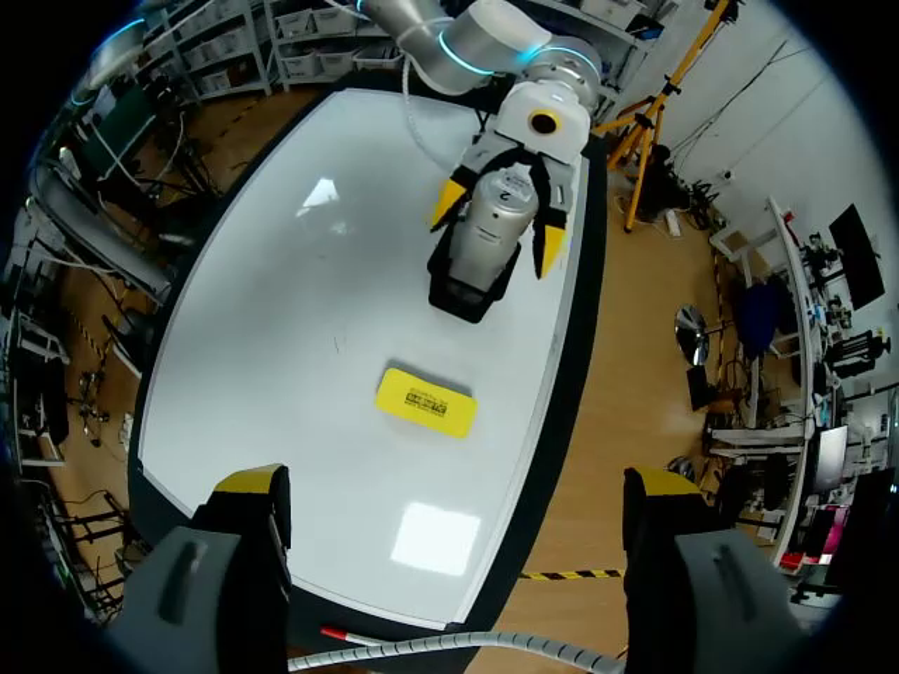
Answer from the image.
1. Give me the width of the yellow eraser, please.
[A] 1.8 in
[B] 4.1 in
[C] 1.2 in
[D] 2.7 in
A
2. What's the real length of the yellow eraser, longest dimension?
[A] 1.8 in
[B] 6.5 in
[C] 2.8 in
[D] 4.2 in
D
